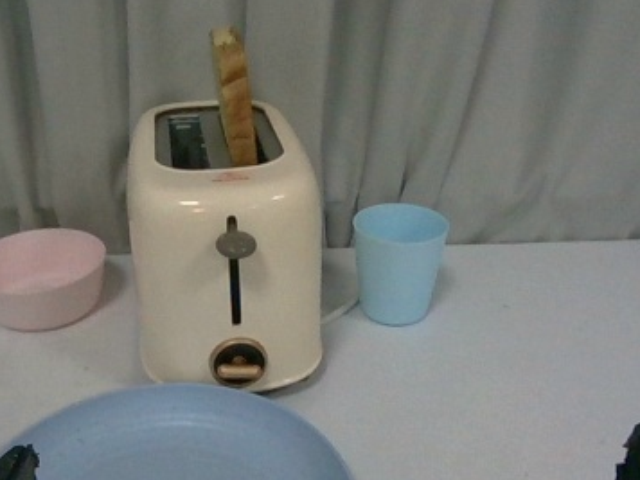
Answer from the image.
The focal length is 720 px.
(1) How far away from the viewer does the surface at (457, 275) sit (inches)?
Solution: 26.9 inches
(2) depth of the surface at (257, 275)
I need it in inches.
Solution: 18.0 inches
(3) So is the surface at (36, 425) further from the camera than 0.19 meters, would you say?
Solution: Yes
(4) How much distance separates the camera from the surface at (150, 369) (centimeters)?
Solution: 50.1 centimeters
